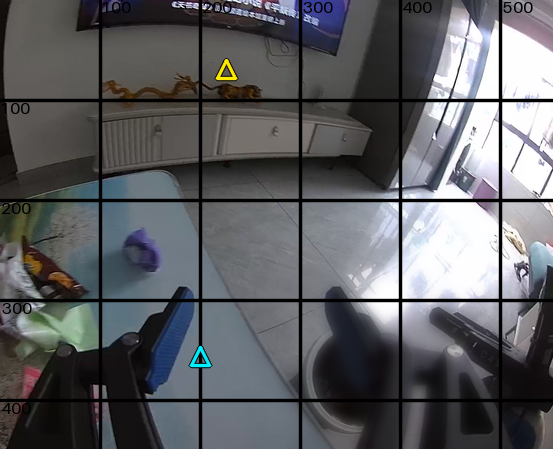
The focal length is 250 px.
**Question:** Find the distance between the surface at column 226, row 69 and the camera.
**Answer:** 115 centimetres

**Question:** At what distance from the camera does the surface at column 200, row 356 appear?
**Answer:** 20 centimetres

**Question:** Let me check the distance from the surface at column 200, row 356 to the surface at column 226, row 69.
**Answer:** 140 centimetres

